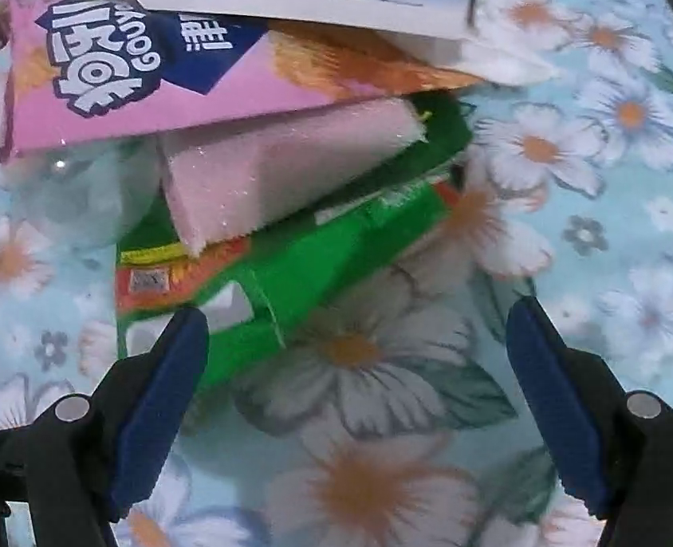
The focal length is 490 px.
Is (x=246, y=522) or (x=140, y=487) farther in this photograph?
(x=246, y=522)

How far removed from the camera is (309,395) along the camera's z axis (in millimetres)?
165

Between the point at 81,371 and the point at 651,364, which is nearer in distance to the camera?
the point at 651,364

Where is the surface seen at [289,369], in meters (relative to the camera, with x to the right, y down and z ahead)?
(-0.017, 0.034, 0.170)

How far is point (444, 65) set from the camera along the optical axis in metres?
0.195

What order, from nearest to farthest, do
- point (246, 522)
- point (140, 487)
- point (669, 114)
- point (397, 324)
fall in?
point (140, 487)
point (246, 522)
point (397, 324)
point (669, 114)

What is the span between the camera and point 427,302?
17.5cm

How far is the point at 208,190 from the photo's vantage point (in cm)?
18.1

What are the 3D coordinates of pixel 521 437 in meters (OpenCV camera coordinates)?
(0.059, 0.056, 0.148)

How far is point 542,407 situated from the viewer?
0.306 ft

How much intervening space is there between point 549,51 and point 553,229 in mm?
122

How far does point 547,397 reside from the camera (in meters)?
0.091

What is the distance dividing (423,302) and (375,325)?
1.9 cm

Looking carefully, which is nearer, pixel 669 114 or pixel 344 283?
pixel 344 283

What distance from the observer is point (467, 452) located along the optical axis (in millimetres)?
149

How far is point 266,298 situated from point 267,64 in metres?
0.087

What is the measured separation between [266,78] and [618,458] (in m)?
0.161

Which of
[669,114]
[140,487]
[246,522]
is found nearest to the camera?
[140,487]

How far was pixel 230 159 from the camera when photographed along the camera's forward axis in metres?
0.179

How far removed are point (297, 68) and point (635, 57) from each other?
20.0 centimetres

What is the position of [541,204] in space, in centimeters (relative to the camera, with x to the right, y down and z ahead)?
(8.4, -2.6, 18.9)

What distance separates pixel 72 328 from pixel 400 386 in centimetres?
13.8

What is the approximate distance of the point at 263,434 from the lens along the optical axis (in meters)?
0.160
